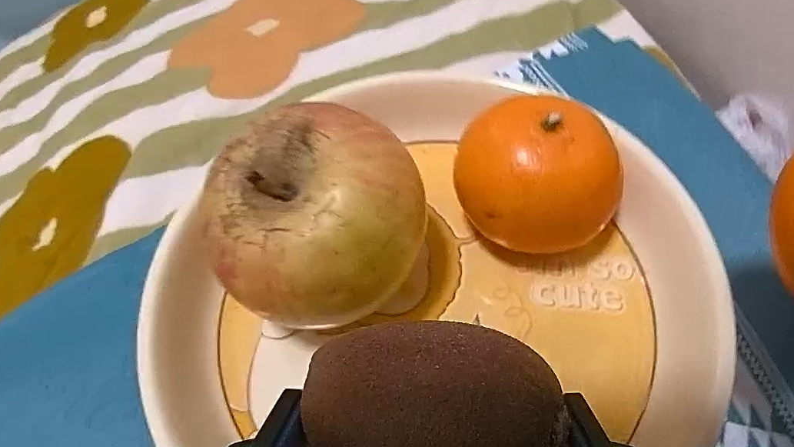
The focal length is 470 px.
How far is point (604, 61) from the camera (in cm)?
23.7
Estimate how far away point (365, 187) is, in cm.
12.2
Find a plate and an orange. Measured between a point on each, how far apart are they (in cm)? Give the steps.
Plate: pixel (631, 318), depth ~ 16.3 cm
Orange: pixel (537, 162), depth ~ 14.2 cm
Gap across the image ~ 6.5 cm
Depth gap = 16.3 - 14.2 = 2.1 cm
Straight-line distance = sqrt(gap across the image**2 + depth gap**2) = sqrt(6.5**2 + 2.1**2) = 6.8 cm
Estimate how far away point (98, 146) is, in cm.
48.1
